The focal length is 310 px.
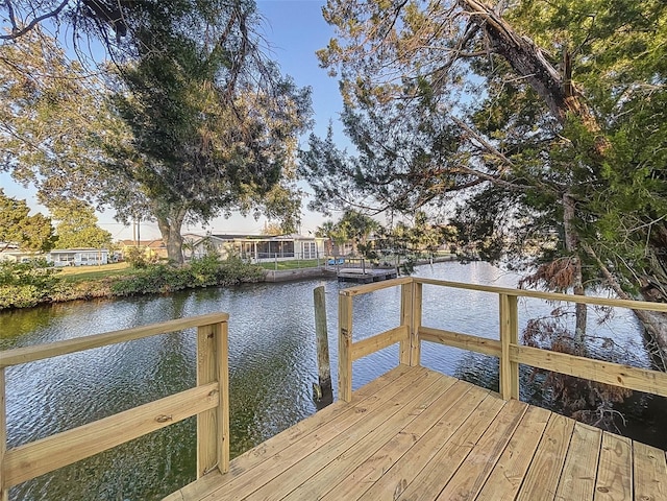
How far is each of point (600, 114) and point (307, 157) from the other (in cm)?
321

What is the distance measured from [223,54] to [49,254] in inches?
594

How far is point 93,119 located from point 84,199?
32.0ft

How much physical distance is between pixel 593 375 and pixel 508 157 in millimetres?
2877

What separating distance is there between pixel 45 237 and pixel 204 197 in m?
12.1

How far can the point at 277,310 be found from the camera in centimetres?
941

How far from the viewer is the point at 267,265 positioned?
700 inches

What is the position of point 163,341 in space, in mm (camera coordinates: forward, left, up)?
(6754, 3682, -1971)

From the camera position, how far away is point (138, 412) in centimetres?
116

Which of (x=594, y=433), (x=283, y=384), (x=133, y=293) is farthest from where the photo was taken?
(x=133, y=293)

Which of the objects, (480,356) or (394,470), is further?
(480,356)

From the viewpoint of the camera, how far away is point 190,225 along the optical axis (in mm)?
13664

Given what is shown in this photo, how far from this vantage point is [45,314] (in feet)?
27.4

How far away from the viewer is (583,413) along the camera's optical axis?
11.0 feet

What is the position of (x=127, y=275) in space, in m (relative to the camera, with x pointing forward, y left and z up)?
(11.84, 7.80, -0.93)

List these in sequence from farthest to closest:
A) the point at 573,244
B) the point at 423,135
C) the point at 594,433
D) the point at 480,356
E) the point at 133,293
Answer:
1. the point at 133,293
2. the point at 480,356
3. the point at 423,135
4. the point at 573,244
5. the point at 594,433

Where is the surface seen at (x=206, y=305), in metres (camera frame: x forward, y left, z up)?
(9.89, 4.01, -1.73)

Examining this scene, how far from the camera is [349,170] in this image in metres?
4.35

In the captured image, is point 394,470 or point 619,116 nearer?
point 394,470

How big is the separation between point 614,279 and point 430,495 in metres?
2.92

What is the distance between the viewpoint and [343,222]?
4.75m

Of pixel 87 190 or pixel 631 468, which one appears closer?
pixel 631 468

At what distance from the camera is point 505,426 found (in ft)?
5.91
